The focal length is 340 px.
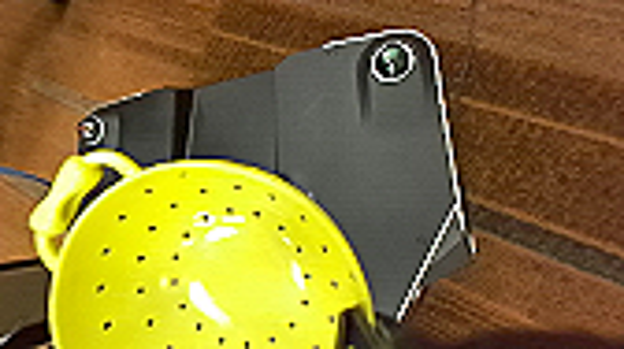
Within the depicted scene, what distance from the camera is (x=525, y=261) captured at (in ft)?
1.97

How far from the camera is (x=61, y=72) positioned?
108.6 cm

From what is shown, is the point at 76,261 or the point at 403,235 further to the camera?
the point at 403,235

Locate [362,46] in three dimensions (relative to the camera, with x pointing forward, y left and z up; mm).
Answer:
(447, -68, 171)

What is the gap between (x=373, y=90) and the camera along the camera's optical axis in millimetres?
439

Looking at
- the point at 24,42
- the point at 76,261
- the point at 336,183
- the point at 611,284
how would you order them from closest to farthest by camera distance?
the point at 76,261 < the point at 336,183 < the point at 611,284 < the point at 24,42

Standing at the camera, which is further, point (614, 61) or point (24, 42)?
point (24, 42)

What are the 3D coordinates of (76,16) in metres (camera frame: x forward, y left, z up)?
(1.085, 0.761, 0.512)

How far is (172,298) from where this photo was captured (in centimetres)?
14.6

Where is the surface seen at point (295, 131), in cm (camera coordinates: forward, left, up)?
(48.2, 2.3, 6.1)

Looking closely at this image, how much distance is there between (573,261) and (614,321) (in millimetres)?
106

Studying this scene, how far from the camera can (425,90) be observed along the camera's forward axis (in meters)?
0.42

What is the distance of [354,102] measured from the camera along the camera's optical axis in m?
0.45

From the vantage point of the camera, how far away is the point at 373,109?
43.7 centimetres

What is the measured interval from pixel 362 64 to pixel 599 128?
1.523 feet

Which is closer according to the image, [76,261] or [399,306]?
[76,261]

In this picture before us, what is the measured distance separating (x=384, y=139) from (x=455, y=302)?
0.39 metres

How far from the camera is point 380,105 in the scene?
0.43m

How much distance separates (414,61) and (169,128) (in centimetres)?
42.2

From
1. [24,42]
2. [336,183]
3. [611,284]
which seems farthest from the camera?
[24,42]

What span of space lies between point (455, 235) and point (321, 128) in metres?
0.22

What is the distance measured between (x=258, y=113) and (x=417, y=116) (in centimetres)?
24.2

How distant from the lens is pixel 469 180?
0.64 metres
